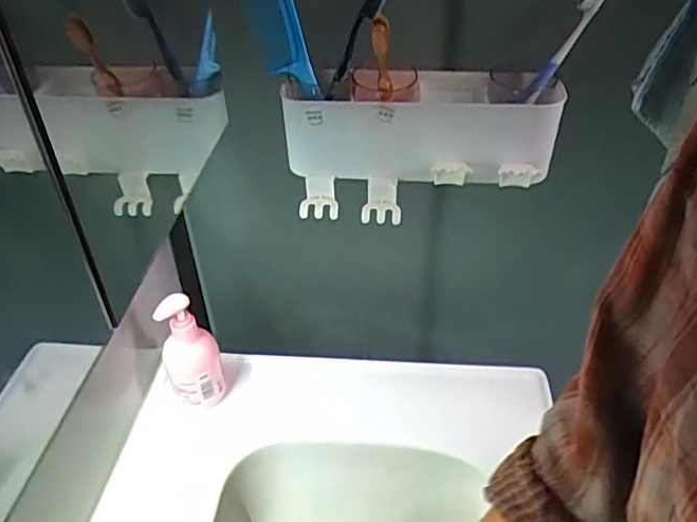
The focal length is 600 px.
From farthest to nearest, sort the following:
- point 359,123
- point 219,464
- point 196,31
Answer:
point 219,464
point 196,31
point 359,123

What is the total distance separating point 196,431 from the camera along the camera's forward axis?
723mm

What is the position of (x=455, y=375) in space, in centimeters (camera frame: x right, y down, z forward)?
(13.4, 14.4, 74.6)

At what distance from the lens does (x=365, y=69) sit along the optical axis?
57.8cm

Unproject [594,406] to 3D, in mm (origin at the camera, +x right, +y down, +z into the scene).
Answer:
(153, 90, 370)

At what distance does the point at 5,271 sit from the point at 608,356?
2.863 feet

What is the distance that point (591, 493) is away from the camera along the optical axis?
39.1 cm

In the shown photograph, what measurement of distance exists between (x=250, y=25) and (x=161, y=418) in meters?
0.457

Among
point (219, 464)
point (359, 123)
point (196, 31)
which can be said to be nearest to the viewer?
point (359, 123)

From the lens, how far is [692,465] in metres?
0.266

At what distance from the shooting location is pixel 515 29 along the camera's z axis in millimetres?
704

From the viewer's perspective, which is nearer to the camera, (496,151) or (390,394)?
(496,151)

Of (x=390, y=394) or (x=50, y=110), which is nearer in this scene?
(x=50, y=110)

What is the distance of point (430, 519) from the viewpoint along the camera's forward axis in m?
0.669

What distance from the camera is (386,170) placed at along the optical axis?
1.923ft

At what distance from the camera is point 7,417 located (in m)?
0.701

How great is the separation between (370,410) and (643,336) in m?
0.454

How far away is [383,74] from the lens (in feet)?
1.699

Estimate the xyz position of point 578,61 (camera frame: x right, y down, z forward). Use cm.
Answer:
(21.0, -18.3, 54.6)

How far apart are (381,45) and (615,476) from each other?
1.165 feet

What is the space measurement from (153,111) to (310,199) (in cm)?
17.3

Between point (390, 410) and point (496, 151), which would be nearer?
point (496, 151)

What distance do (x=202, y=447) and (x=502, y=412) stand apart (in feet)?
1.227
